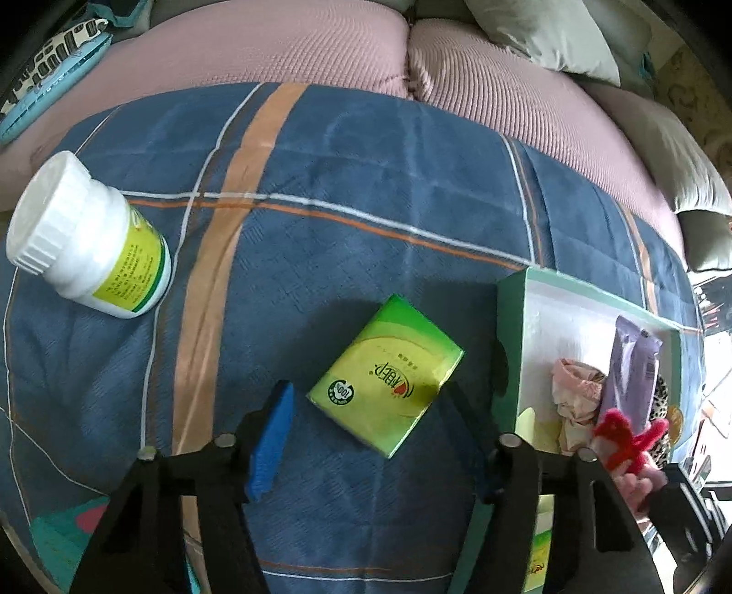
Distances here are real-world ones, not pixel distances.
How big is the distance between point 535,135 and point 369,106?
212 mm

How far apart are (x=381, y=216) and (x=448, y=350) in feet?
0.282

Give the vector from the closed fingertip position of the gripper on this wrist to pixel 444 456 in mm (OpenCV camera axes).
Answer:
(43, 43, 4)

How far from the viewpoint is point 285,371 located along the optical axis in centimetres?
13.3

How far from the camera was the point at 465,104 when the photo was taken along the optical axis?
0.243 meters

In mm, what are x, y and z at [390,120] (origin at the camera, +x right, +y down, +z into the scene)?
(20, -152, 182)

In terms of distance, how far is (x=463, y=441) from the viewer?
0.086m

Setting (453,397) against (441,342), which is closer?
(453,397)

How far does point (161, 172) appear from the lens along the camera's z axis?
14.4 cm

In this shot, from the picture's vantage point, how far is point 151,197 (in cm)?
14.0

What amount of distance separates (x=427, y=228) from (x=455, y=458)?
13.5cm

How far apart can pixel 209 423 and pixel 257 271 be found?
8.5 centimetres

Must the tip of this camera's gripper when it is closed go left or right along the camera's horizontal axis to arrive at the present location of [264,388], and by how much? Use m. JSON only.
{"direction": "left", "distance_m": 0.050}

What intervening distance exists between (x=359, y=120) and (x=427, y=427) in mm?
214

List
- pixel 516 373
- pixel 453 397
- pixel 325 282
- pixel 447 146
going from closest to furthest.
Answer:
pixel 453 397 → pixel 516 373 → pixel 325 282 → pixel 447 146

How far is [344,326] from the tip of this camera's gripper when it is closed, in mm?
32

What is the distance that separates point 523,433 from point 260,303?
0.525ft

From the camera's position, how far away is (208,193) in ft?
0.477

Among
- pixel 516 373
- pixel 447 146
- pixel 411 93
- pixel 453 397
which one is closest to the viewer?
pixel 453 397

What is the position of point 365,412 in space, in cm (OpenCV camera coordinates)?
(0.0, 4.2, 11.5)

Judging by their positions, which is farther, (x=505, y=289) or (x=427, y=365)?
(x=505, y=289)

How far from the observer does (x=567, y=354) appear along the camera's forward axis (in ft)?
0.517

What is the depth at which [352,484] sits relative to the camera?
0.125 m

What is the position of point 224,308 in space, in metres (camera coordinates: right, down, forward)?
(-0.074, -0.003, 0.134)

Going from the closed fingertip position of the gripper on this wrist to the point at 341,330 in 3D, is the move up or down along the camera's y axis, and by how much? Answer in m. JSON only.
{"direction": "up", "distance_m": 0.026}

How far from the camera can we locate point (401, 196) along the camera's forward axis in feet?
0.539

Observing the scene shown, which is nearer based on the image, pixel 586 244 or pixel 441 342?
pixel 441 342
